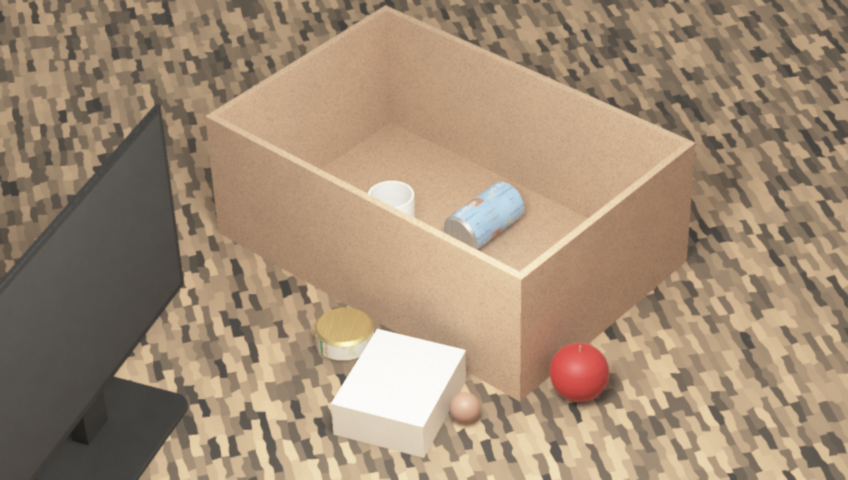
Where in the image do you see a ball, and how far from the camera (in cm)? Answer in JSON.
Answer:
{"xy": [465, 407], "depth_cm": 264.9}

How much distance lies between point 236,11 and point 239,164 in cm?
71.6

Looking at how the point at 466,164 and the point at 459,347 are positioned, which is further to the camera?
the point at 466,164

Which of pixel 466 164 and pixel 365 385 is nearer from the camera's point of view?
pixel 365 385

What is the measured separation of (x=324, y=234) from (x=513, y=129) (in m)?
0.391

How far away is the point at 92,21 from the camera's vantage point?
11.551 feet

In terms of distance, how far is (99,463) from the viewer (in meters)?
2.619

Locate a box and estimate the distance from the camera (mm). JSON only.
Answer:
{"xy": [399, 393], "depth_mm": 2641}

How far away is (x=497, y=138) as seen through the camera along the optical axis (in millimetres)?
3078

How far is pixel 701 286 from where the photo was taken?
2894 mm

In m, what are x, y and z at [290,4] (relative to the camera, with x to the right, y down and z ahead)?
(-0.243, -0.429, 3.550)

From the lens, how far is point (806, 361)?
275.9 cm

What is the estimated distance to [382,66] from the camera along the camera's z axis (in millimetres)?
3161

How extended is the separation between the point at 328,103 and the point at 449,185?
0.761 feet

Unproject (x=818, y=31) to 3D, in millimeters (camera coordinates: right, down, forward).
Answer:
(695, -368, 3435)

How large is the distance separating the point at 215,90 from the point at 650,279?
890 millimetres

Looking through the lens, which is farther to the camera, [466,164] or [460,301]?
[466,164]

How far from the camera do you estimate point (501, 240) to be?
9.801 ft

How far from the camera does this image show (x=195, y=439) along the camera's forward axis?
2665 millimetres
